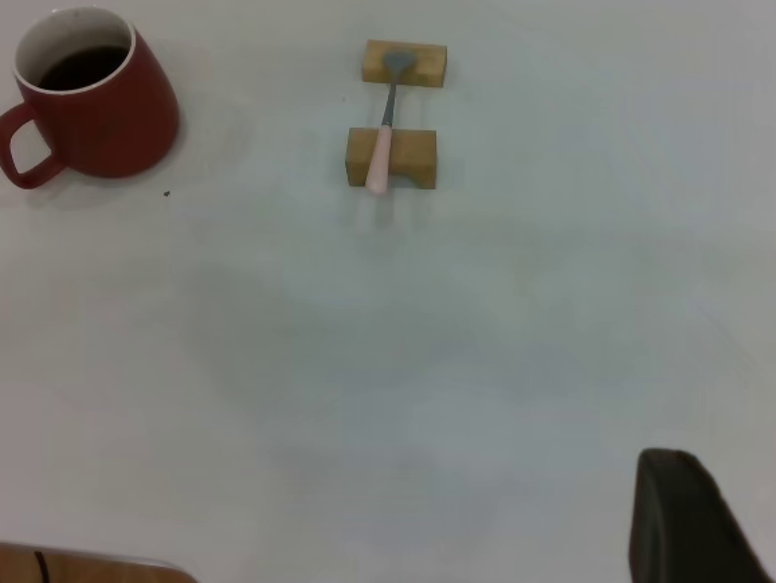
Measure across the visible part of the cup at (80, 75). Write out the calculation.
True span ≈ 10.9 cm
Endpoints: (72, 8), (93, 175)
Span in the image = sqrt((93 - 72)^2 + (175 - 8)^2) = 168 px
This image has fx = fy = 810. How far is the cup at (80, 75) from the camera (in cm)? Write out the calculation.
Depth = focal length * true span / span in the image = 810 * 10.9 / 168 = 52.6 cm
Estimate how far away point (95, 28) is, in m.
0.55
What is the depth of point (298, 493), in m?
0.47
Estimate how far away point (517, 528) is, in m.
0.46
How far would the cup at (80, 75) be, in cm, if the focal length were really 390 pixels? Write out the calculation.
Depth = focal length * true span / span in the image = 390 * 10.9 / 168 = 25.3 cm
